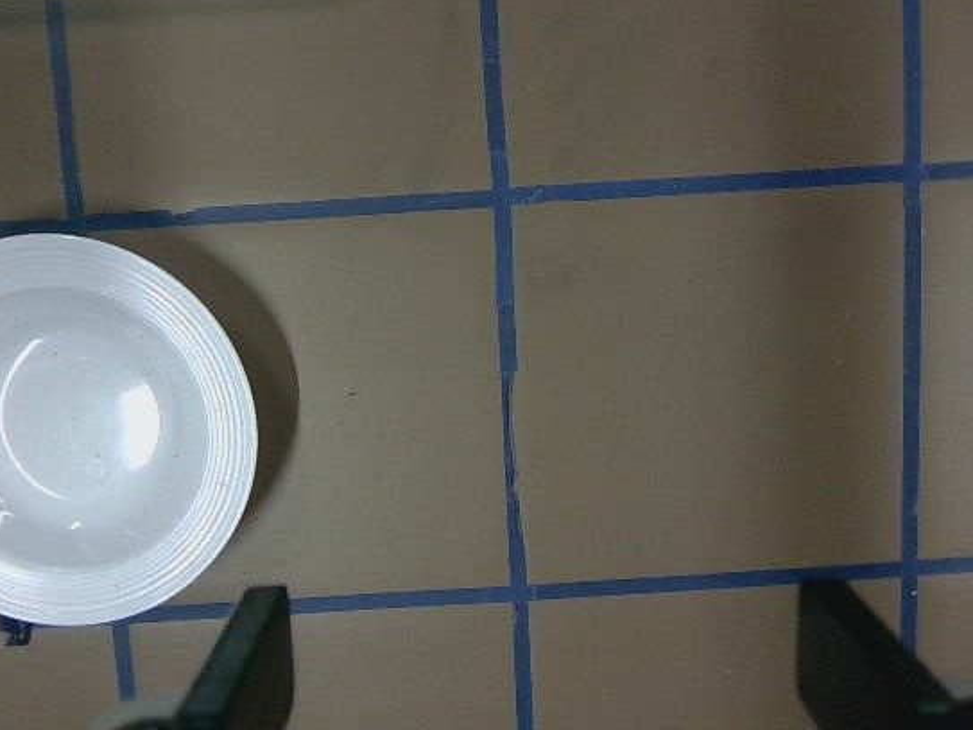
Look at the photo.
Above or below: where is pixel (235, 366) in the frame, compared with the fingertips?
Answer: above
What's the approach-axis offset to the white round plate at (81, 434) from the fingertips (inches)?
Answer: 12.9 in
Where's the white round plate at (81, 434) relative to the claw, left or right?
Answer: left
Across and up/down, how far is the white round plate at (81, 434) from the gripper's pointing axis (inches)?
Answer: 9.7 in to the left, then 2.3 in down
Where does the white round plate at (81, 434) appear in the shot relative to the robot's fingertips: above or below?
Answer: above
